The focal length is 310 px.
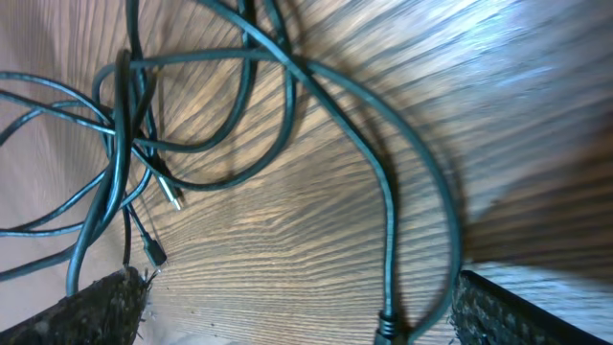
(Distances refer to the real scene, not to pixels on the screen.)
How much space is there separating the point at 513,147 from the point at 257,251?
14.2 cm

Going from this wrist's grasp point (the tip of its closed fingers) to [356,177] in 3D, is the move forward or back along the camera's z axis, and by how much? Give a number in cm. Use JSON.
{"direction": "forward", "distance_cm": 2.3}

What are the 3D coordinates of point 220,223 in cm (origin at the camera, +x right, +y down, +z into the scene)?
(-5.3, 3.3, 19.6)

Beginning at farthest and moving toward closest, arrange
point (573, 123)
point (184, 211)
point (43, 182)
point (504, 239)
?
point (43, 182) → point (184, 211) → point (504, 239) → point (573, 123)

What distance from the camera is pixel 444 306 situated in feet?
0.382

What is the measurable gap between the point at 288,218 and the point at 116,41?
0.148 meters

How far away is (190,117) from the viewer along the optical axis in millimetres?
169

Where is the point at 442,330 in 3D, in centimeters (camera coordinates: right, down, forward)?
(5.5, 6.3, 12.3)

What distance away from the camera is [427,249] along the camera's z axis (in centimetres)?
11.2

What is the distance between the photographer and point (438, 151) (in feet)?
0.311

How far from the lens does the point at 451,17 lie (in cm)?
7.8

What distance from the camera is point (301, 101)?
0.389ft

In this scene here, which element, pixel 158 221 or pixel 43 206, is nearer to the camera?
pixel 158 221

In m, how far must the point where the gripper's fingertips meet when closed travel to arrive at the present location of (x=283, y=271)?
0.084

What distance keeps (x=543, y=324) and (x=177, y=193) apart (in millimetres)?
206

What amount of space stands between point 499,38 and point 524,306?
0.207 feet

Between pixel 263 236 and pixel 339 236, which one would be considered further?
pixel 263 236

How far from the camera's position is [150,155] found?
0.202m

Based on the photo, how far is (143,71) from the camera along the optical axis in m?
0.167

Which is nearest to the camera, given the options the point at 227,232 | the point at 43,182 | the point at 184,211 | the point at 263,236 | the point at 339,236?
the point at 339,236

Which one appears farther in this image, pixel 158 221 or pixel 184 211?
pixel 158 221

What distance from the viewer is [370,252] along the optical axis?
129mm

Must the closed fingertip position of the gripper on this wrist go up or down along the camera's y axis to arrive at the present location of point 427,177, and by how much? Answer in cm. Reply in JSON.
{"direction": "up", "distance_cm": 3.3}

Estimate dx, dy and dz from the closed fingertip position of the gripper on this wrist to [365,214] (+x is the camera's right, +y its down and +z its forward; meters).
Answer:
(0.024, -0.018, 0.027)

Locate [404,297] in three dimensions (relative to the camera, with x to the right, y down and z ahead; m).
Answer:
(0.042, 0.052, 0.128)

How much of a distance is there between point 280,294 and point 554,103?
16.4 centimetres

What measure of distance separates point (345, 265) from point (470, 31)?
0.342 feet
